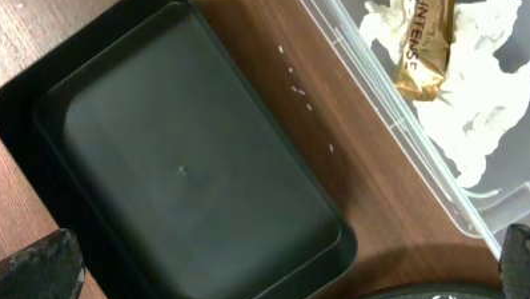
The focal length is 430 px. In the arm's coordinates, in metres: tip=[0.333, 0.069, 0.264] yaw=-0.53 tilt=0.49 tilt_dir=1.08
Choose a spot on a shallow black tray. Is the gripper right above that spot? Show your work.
Shallow black tray: at (165, 170)
Going straight down, the gripper lands at: (300, 148)
Gap right in the picture ≈ -0.115 m
Gap up in the picture ≈ -0.020 m
Picture right, in the arm's axes = (cos(yaw), sin(yaw)) = (cos(-0.53), sin(-0.53)) = (0.863, -0.506)
Picture up, in the arm's axes = (-sin(yaw), cos(yaw)) = (0.506, 0.863)
Move = gap right × picture right + gap up × picture up = -0.115 × (0.863, -0.506) + (-0.020) × (0.506, 0.863) = (-0.109, 0.041) m
Goal = tip + move = (0.333, 0.069) + (-0.109, 0.041) = (0.224, 0.110) m
Distance to move = √((-0.109)² + 0.041²) = 0.116 m
Lined up (within 0.02 m)? 0.116 ≥ 0.02, so no
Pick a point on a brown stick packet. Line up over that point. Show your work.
Brown stick packet: at (420, 76)
Going straight down, the gripper lands at: (300, 148)
Gap right in the picture ≈ 0.093 m
Gap up in the picture ≈ 0.059 m
Picture right, in the arm's axes = (cos(yaw), sin(yaw)) = (cos(-0.53), sin(-0.53)) = (0.863, -0.506)
Picture up, in the arm's axes = (-sin(yaw), cos(yaw)) = (0.506, 0.863)
Move = gap right × picture right + gap up × picture up = 0.093 × (0.863, -0.506) + 0.059 × (0.506, 0.863) = (0.110, 0.004) m
Goal = tip + move = (0.333, 0.069) + (0.110, 0.004) = (0.443, 0.073) m
Distance to move = √(0.110² + 0.004²) = 0.110 m
Lined up before moving (within 0.02 m)? 0.110 ≥ 0.02, so no
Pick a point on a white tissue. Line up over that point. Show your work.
White tissue: at (478, 108)
Going straight down, the gripper lands at: (300, 148)
Gap right in the picture ≈ 0.141 m
Gap up in the picture ≈ 0.035 m
Picture right, in the arm's axes = (cos(yaw), sin(yaw)) = (cos(-0.53), sin(-0.53)) = (0.863, -0.506)
Picture up, in the arm's axes = (-sin(yaw), cos(yaw)) = (0.506, 0.863)
Move = gap right × picture right + gap up × picture up = 0.141 × (0.863, -0.506) + 0.035 × (0.506, 0.863) = (0.139, -0.041) m
Goal = tip + move = (0.333, 0.069) + (0.139, -0.041) = (0.472, 0.028) m
Distance to move = √(0.139² + (-0.041)²) = 0.145 m
Lined up before moving (within 0.02 m)? 0.145 ≥ 0.02, so no
